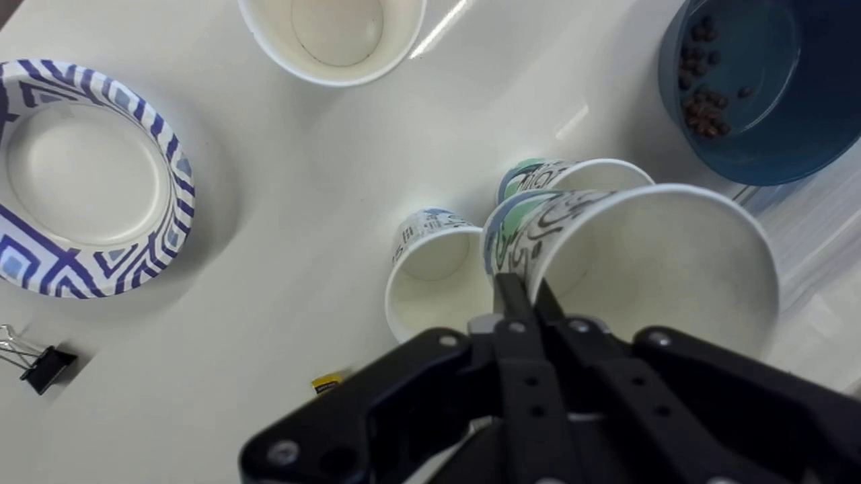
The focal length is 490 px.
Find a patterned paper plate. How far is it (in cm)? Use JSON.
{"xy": [97, 182], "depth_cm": 34.2}
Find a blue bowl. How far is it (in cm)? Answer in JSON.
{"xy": [788, 41], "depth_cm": 38.9}
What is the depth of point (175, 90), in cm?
33.4
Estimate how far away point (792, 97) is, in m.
0.396
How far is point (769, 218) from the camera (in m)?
0.399
